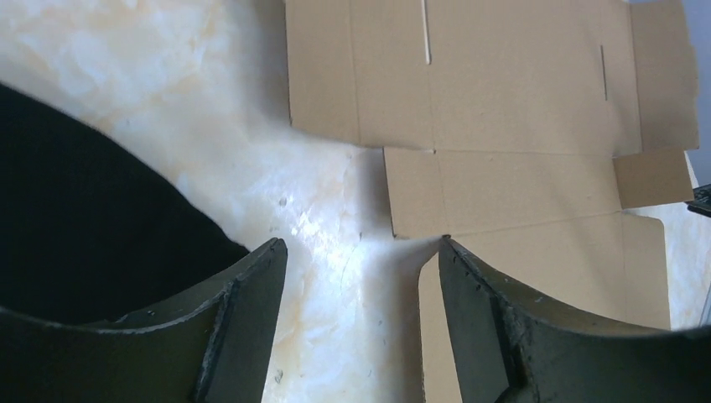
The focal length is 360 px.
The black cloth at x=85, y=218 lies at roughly 13.7 centimetres from the camera.
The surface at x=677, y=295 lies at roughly 45.6 centimetres from the camera.
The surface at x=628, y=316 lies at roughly 37.8 centimetres from the camera.
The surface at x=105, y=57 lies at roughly 15.2 centimetres from the camera.
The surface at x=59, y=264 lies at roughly 13.2 centimetres from the camera.
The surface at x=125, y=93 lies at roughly 15.5 centimetres from the camera.
